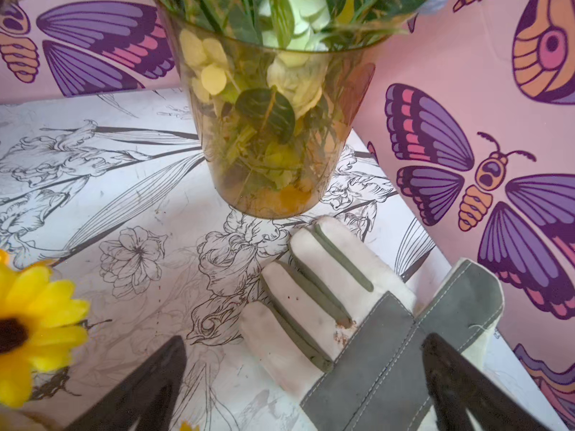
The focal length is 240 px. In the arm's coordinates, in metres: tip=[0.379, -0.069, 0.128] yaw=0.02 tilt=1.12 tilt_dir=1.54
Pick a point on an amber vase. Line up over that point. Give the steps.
Amber vase: at (267, 130)
Spot straight below the gripper: (288, 378)
Gap right in the image: about -0.028 m
Gap up in the image: about 0.130 m
Image right, in the arm's axes = (cos(yaw), sin(yaw)) = (cos(0.02), sin(0.02)) = (1.000, 0.020)
Image up, in the arm's axes = (-sin(yaw), cos(yaw)) = (-0.020, 1.000)
Move = gap right * image right + gap up * image up = -0.028 * (1.000, 0.020) + 0.130 * (-0.020, 1.000) = (-0.031, 0.129) m
Goal = tip + move = (0.379, -0.069) + (-0.031, 0.129) = (0.348, 0.060) m
Distance to move = sqrt((-0.031)^2 + 0.129^2) = 0.133 m
Lined up to begin with (within 0.02 m)? 0.133 >= 0.02, so no
